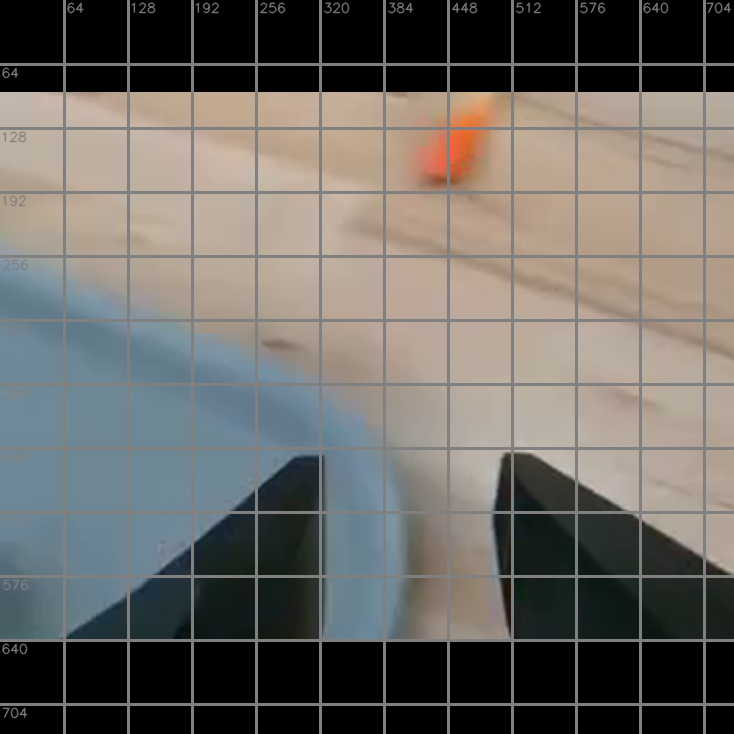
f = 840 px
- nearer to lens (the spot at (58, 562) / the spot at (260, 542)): The spot at (260, 542).
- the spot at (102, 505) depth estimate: 29.4 centimetres.
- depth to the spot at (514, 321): 28.9 centimetres.
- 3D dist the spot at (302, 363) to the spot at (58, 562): 10.9 centimetres.
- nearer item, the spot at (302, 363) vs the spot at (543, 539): The spot at (543, 539).
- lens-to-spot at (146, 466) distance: 29.6 centimetres.
